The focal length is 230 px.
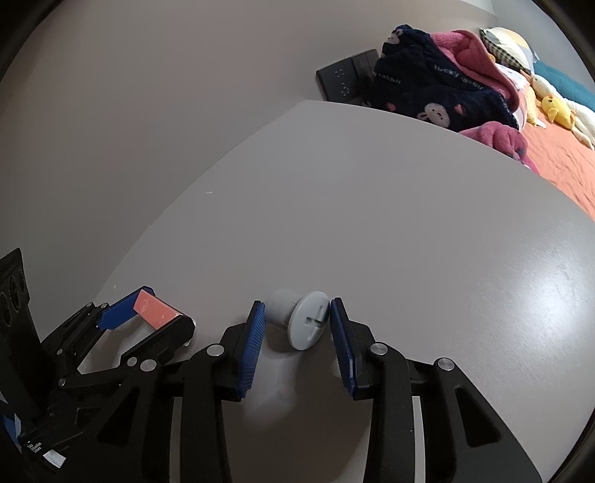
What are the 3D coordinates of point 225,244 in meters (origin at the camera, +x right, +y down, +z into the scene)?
(-0.063, -0.005, 0.195)

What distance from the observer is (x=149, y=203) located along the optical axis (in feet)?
0.867

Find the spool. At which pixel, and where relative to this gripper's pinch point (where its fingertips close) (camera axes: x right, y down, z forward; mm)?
(301, 320), offset (1, -2, -21)

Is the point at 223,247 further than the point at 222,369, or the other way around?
the point at 223,247

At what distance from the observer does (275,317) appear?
0.368ft

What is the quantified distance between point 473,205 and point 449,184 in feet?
0.087

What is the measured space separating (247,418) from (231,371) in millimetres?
72

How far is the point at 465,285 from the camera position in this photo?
0.343 feet

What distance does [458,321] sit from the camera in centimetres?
9.7

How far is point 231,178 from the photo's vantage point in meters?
0.253

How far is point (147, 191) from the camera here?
25.4 centimetres

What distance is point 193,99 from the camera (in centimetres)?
22.2

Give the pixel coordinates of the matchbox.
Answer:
[156,310]

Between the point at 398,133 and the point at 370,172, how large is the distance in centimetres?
6.7

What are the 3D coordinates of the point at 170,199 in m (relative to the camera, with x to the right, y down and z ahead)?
(-0.180, -0.072, 0.283)

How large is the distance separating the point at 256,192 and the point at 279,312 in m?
0.142

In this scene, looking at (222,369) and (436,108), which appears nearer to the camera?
(222,369)

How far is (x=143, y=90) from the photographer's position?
17.4cm

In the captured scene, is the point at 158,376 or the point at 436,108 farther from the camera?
the point at 436,108
